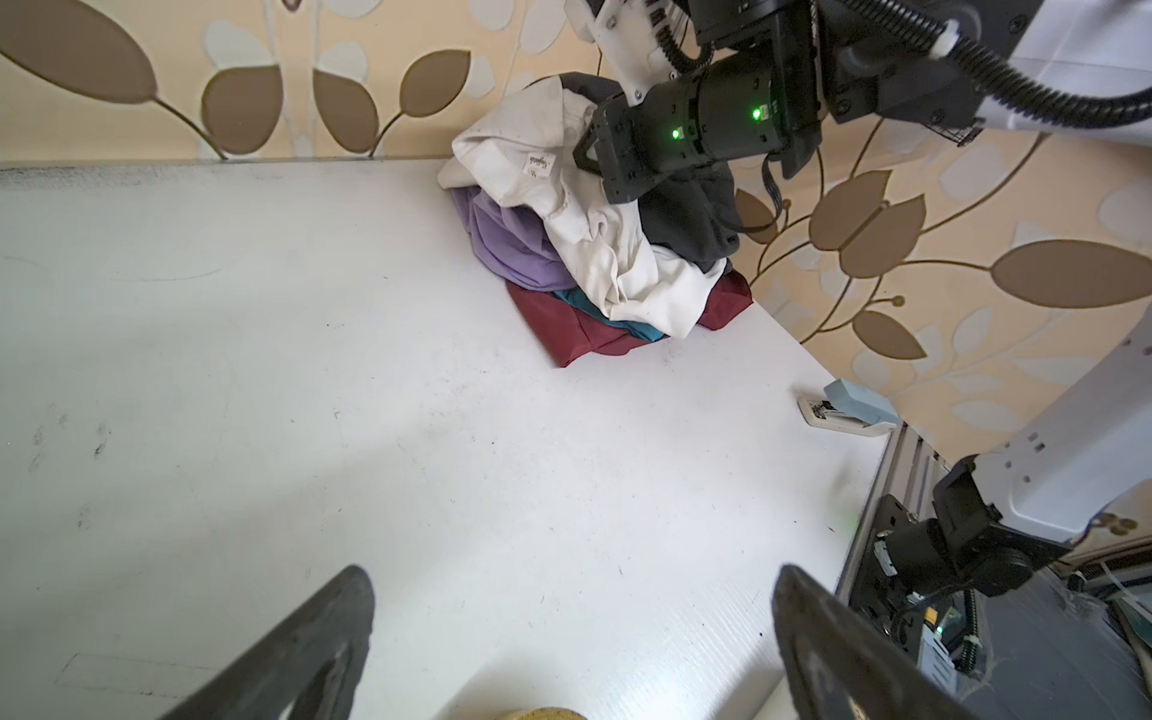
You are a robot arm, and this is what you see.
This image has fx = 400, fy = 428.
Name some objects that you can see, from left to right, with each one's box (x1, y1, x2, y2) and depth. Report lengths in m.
1. white cloth: [438, 77, 725, 338]; 0.420 m
2. purple cloth: [451, 186, 577, 292]; 0.448 m
3. dark red cloth: [506, 271, 752, 367]; 0.432 m
4. teal cloth: [554, 287, 664, 341]; 0.461 m

